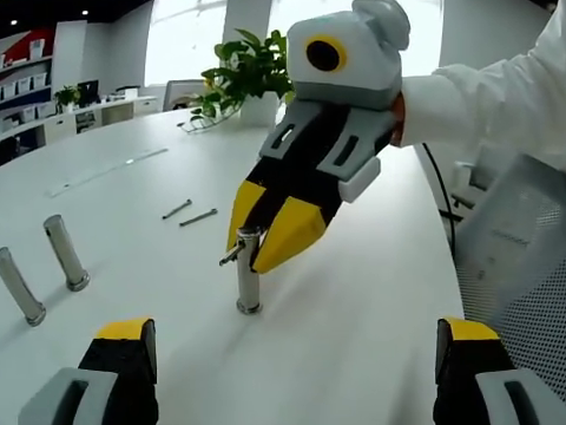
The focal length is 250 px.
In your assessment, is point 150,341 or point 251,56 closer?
point 150,341

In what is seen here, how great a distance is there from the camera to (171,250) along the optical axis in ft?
0.74

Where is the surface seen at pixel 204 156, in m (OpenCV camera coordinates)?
(-0.161, -0.115, 0.487)

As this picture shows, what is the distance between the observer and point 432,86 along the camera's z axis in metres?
0.17

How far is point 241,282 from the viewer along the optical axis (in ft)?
0.51

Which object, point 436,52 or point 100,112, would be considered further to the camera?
point 100,112

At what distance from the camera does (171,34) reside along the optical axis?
288.3cm

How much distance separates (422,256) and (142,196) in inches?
14.71

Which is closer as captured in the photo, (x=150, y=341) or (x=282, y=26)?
(x=150, y=341)

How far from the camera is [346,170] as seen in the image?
5.49 inches

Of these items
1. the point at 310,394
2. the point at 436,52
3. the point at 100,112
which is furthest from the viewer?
the point at 100,112

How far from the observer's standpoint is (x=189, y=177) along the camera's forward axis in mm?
383

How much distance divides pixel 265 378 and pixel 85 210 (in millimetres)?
310

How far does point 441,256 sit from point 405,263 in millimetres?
62

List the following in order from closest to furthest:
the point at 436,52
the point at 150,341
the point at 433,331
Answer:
the point at 150,341 → the point at 433,331 → the point at 436,52

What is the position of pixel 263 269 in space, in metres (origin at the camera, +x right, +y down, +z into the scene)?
(-0.011, 0.032, 0.137)

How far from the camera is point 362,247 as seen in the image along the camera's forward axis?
0.863ft

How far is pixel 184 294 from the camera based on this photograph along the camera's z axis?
7.11 inches

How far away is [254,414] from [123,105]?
12.077 feet

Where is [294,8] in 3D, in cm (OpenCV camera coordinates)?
(9.5, -218.5, 202.7)

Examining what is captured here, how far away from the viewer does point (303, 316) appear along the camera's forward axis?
0.575ft

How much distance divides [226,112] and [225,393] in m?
0.82

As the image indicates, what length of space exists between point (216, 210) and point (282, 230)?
17.8cm
